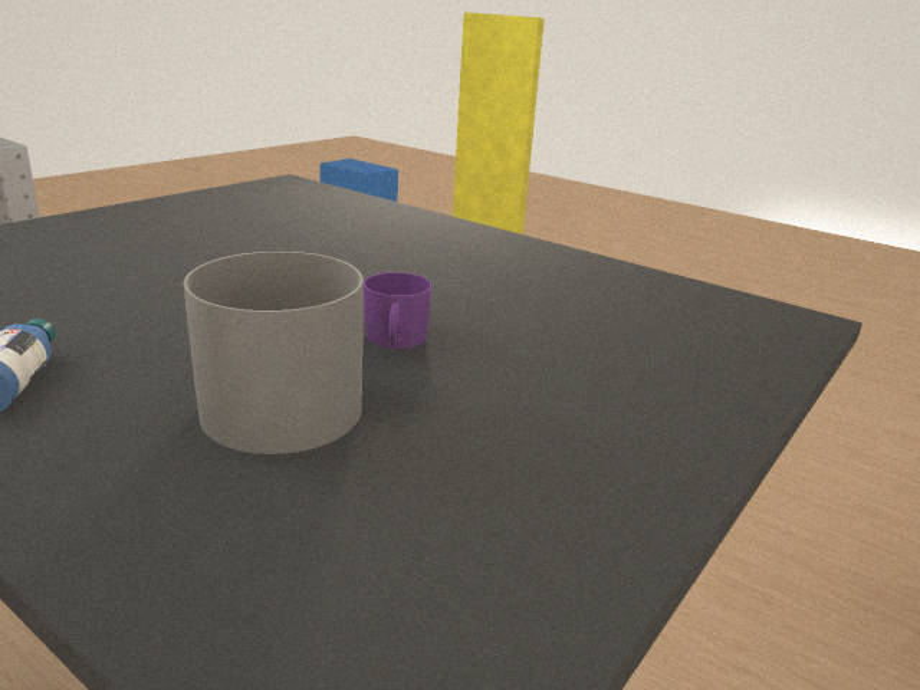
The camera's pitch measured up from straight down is 65°.
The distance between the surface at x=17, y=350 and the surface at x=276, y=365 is 28.4cm.
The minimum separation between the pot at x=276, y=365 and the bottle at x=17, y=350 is 16.3cm.
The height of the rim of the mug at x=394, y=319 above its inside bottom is 6.6cm.
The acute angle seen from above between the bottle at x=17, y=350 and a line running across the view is 84°.
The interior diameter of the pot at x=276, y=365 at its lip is 15.1cm.
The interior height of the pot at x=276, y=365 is 12.8cm.
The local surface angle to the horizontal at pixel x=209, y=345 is 90°.
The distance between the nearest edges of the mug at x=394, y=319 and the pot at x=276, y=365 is 7.1cm.
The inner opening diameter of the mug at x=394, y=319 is 7.7cm.
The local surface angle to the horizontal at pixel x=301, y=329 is 90°.
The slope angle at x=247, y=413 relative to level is 89°.
